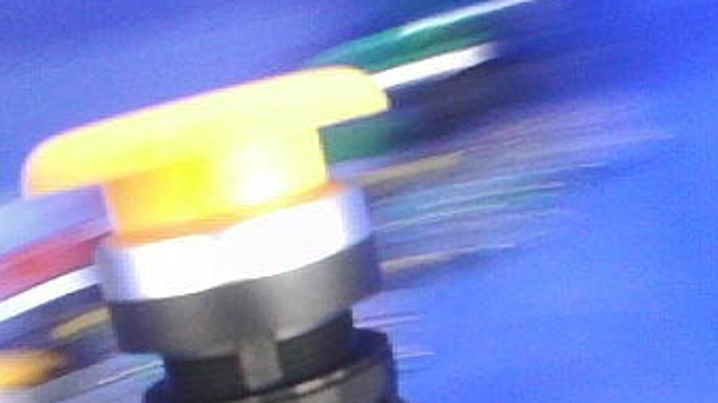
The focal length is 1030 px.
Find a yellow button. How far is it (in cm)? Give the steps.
Location: (197, 163)
Edges: (194, 98), (225, 221)
Apparent size = sqrt((225 - 194)**2 + (221 - 98)**2) = 127 px
Physical size ~ 1.2 cm
Distance from the camera = focal length * physical size / apparent size = 1030 * 1.2 / 127 = 9.7 cm
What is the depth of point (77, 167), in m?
0.099
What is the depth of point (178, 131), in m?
0.098
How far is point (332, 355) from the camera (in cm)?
10.3
